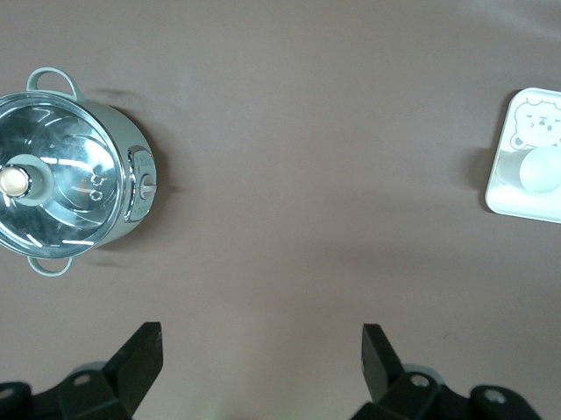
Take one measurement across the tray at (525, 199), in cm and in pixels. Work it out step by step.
True span ≈ 22.4 cm
Opposite edges: (522, 89), (522, 217)
Span in pixels = 217 − 89 = 128 px
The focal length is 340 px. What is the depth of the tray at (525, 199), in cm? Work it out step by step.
Distance = focal length × true span / span in pixels = 340 × 22.4 / 128 = 59.5 cm
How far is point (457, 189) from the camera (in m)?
0.615
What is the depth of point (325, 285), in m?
0.650
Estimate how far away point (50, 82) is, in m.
0.588
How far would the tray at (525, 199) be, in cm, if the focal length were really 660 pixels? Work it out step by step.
Distance = focal length × true span / span in pixels = 660 × 22.4 / 128 = 115.5 cm
